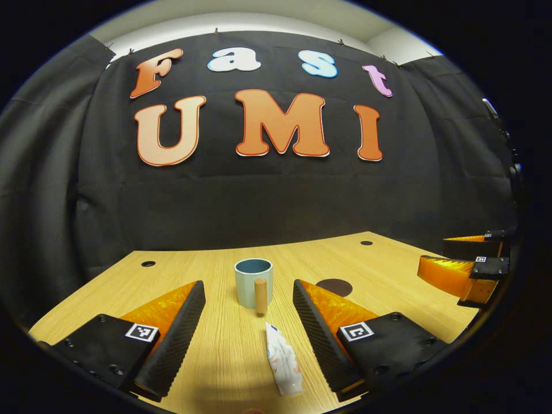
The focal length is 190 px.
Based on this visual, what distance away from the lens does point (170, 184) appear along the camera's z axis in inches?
21.50

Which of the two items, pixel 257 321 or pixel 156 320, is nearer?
pixel 156 320

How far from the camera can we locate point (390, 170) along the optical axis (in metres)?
0.68

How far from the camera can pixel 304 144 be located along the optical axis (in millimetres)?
621

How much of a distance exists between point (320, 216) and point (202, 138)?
53.2 centimetres

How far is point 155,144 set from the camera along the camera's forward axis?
498mm

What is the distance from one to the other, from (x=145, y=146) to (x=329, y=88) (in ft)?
2.53

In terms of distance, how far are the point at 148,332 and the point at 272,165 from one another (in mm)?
613

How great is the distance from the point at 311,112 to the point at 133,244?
2.926ft

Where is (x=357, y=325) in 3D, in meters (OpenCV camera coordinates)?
(0.046, 0.068, 0.070)

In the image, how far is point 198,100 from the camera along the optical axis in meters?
0.50

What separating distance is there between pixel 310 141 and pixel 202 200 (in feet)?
1.49

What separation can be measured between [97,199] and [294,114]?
0.83 metres

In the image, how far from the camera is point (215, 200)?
23.33 inches

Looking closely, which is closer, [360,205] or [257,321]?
[257,321]

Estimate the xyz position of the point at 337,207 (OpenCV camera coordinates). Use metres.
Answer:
(0.243, 0.003, 0.700)

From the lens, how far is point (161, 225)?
0.56m

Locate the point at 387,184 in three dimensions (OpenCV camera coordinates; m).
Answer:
(0.493, -0.111, 0.698)

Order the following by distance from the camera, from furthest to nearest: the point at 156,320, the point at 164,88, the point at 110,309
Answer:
the point at 164,88
the point at 110,309
the point at 156,320

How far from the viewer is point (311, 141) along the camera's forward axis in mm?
628

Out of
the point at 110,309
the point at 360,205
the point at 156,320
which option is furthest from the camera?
the point at 360,205

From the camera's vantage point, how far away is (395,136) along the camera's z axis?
0.64 m

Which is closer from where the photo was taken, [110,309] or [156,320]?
[156,320]
